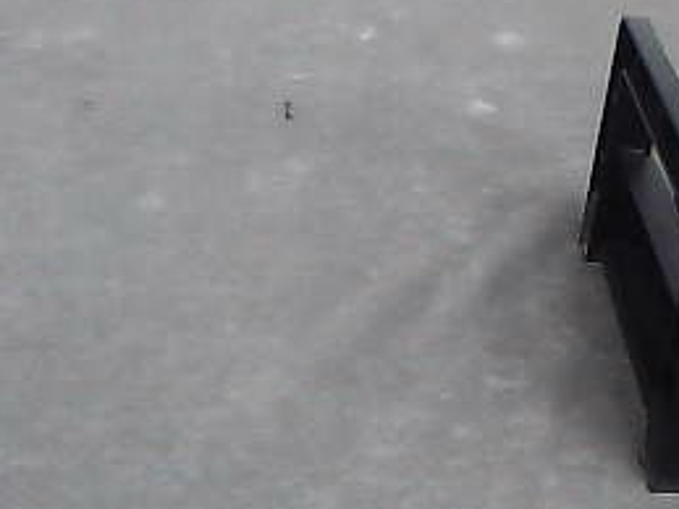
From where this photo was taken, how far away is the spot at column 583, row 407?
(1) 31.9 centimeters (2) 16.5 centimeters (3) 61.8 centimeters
(1) 31.9 centimeters
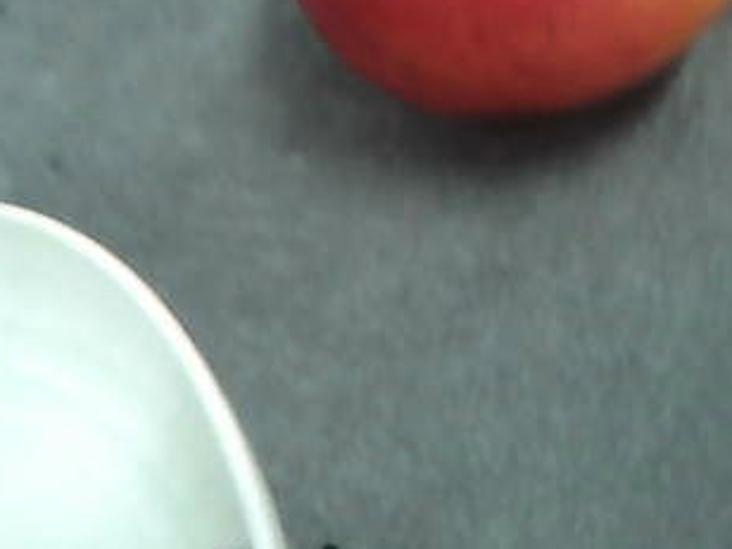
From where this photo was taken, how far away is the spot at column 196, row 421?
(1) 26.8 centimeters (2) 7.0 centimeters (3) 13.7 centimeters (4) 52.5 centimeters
(3) 13.7 centimeters
